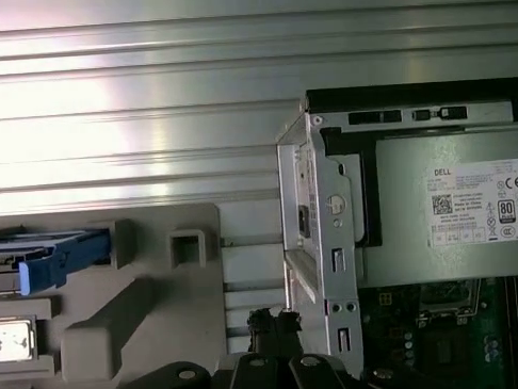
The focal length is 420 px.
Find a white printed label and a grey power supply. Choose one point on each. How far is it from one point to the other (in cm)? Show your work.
White printed label: pixel (504, 201), depth ≈ 21.9 cm
Grey power supply: pixel (404, 244), depth ≈ 21.7 cm
Difference in the image plane ≈ 5.8 cm
Depth difference = 21.9 - 21.7 = 0.2 cm
Straight-line distance = √(difference in the image plane² + depth difference²) = √(5.8² + 0.2²) = 5.8 cm
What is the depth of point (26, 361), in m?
0.348
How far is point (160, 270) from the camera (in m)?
0.365
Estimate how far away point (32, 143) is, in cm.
37.3
